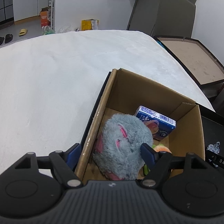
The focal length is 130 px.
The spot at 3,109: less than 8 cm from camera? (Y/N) N.
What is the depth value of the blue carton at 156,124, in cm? Roughly 19.0 cm.
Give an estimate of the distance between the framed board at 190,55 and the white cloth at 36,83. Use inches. Around 26.5 in.
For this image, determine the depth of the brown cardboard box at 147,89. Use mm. About 188 mm from the camera.
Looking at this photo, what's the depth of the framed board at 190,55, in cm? Its depth is about 51.7 cm.
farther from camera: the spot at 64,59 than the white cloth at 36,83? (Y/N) Y.
